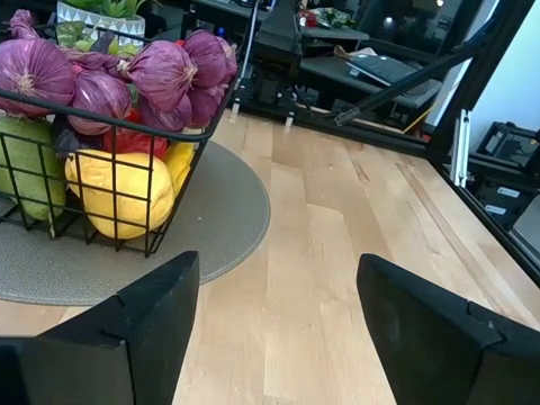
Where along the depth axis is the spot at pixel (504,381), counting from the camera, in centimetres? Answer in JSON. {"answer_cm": 5.4}
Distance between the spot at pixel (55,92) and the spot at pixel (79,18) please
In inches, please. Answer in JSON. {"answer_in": 15.0}
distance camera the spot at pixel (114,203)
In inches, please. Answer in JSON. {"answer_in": 11.0}
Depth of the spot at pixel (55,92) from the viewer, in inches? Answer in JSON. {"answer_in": 9.4}
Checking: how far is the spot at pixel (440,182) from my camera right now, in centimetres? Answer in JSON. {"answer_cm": 68.0}
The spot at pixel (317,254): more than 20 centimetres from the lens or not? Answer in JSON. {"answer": true}
